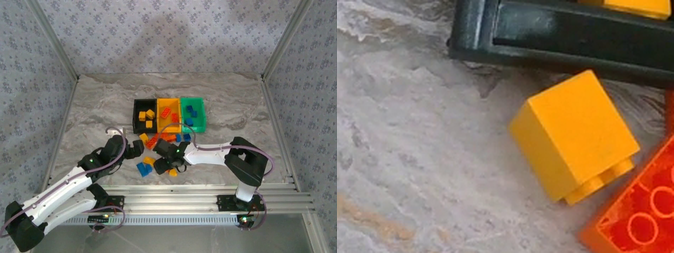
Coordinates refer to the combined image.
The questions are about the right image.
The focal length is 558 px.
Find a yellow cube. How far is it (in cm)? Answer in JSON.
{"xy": [572, 134], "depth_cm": 21.2}
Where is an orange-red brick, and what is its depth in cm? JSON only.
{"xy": [654, 208], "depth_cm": 22.6}
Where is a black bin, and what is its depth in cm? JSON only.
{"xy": [583, 37], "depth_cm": 22.0}
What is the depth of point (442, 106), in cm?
23.2
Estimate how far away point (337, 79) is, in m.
0.222
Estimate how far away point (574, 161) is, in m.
0.209
